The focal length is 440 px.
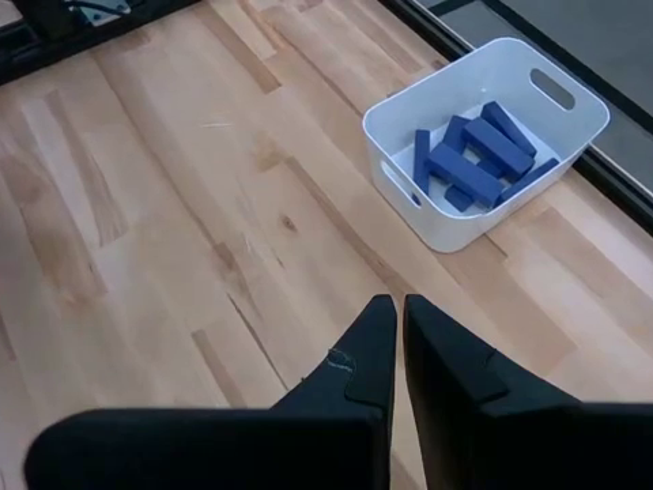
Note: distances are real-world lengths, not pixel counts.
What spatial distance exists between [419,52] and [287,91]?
17.0cm

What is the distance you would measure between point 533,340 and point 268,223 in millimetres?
266

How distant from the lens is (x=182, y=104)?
52.1cm

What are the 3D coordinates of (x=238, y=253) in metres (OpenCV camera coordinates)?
(-0.082, 0.008, 0.428)

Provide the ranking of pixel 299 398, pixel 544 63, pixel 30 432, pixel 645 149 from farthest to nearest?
pixel 645 149 > pixel 544 63 > pixel 30 432 > pixel 299 398

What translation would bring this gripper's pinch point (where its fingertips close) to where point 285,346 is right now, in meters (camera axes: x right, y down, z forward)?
(-0.054, 0.069, 0.275)

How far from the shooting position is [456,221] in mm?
343

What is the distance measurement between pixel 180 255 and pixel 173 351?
0.303 ft

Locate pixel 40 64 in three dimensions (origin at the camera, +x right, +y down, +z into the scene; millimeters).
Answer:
(-346, -219, 561)

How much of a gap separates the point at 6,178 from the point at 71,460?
0.559 m

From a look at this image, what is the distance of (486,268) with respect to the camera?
39.9 cm

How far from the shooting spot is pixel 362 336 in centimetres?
8.0

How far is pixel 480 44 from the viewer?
1.728 metres

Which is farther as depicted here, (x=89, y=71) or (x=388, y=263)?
(x=89, y=71)

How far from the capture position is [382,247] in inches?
16.46

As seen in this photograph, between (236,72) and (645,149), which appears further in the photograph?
(645,149)

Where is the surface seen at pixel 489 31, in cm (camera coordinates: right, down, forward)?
(66.9, -87.7, 175.7)

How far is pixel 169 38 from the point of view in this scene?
1.885 feet

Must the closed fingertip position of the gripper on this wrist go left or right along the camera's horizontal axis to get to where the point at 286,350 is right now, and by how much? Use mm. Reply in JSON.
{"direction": "left", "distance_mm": 53}

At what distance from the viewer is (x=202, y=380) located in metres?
0.377

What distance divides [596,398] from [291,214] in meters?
0.313

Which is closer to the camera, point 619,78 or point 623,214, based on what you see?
point 623,214

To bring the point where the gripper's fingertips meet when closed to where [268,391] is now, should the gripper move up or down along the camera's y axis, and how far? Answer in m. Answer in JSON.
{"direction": "down", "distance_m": 0.102}

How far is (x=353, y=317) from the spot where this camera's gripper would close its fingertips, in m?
0.285

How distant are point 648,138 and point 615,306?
146.6 centimetres

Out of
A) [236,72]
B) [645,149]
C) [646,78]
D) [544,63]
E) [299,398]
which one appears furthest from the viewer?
[646,78]

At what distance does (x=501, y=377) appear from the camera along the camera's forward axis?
6.4cm
